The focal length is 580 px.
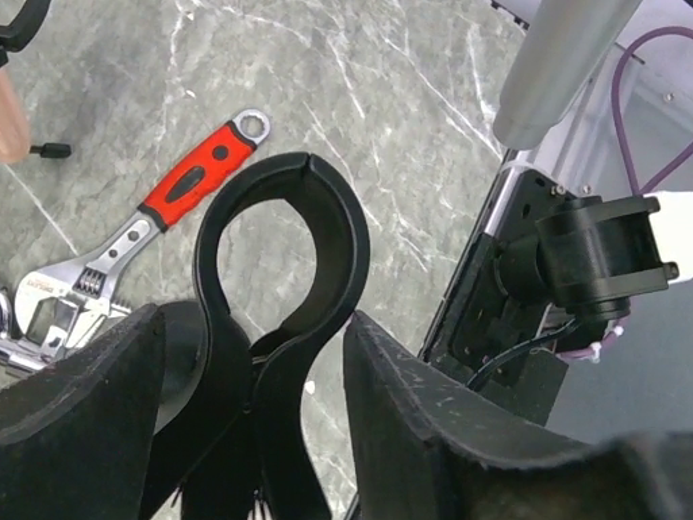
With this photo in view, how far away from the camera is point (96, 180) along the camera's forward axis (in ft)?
1.449

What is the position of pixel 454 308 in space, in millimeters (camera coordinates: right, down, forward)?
(92, 42, 526)

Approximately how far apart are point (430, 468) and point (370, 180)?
466 mm

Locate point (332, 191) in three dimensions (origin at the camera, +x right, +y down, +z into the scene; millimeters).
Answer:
(-4, -18, 155)

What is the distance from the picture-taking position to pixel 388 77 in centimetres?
55.2

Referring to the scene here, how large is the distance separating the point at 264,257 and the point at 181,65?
0.589 feet

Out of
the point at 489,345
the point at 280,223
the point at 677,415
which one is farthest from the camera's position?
the point at 677,415

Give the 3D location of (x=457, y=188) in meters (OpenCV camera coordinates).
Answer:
(0.101, -0.067, 0.556)

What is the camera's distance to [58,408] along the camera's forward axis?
0.078 meters

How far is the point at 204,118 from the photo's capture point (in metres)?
0.482

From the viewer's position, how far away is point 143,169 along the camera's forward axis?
0.456m

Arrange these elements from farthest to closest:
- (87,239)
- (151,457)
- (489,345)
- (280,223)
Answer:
(489,345) → (280,223) → (87,239) → (151,457)

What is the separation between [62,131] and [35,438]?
435 mm

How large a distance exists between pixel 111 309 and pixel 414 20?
39.3 cm

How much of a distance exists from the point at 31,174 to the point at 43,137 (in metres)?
0.033

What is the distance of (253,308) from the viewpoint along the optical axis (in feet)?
1.538

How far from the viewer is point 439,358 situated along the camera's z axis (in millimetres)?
514

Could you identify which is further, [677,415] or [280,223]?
[677,415]

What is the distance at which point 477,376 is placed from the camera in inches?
20.18

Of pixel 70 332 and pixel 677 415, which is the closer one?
pixel 70 332

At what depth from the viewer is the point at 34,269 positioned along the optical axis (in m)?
0.414

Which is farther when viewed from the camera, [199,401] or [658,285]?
[658,285]

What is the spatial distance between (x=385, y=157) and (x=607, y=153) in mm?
246
